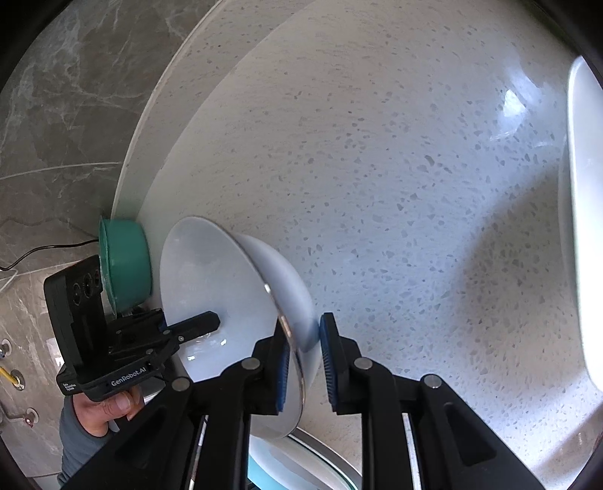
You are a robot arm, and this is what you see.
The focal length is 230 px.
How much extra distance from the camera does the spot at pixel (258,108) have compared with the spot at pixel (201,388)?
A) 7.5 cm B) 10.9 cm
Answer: B) 10.9 cm
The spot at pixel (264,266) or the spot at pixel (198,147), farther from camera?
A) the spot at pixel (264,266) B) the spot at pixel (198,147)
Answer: B) the spot at pixel (198,147)
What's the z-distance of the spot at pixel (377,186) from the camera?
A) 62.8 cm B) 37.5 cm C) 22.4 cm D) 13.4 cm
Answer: D) 13.4 cm
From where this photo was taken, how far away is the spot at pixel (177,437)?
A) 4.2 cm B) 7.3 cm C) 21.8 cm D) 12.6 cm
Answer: A) 4.2 cm
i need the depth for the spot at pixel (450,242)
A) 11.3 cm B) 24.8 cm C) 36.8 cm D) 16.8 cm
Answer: A) 11.3 cm
